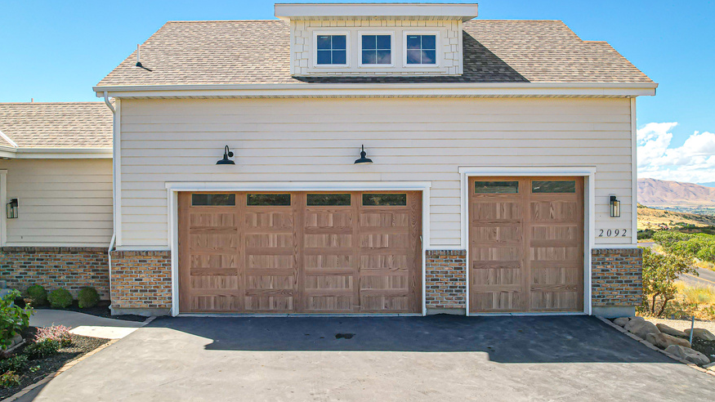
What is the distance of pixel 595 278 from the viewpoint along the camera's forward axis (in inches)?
272

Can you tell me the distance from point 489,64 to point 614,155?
2.79m

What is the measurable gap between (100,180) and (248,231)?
3.83 meters

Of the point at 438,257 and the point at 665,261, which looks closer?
the point at 438,257

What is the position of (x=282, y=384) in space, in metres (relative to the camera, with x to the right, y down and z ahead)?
(-0.86, 2.11, 4.58)

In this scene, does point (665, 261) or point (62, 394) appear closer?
point (62, 394)

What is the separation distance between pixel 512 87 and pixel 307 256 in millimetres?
4649

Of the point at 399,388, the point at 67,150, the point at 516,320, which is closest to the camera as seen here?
the point at 399,388

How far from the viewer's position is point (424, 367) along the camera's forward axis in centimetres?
500

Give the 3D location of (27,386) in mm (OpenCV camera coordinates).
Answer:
(-3744, 2105, 4647)

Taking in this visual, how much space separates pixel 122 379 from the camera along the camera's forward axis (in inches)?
190

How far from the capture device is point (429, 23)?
24.2ft

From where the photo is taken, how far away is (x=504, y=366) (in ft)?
16.4

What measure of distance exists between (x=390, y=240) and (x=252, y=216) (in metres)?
2.53

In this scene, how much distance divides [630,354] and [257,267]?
5972 millimetres

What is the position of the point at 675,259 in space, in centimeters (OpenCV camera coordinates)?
(757, 139, 916)

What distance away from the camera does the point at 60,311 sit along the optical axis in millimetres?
7630

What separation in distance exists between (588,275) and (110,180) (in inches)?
379

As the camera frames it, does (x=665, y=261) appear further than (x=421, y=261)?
Yes

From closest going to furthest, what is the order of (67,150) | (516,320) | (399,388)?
(399,388), (516,320), (67,150)

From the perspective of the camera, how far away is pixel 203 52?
27.1 ft

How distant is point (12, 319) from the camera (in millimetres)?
5715

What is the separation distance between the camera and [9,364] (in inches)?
196
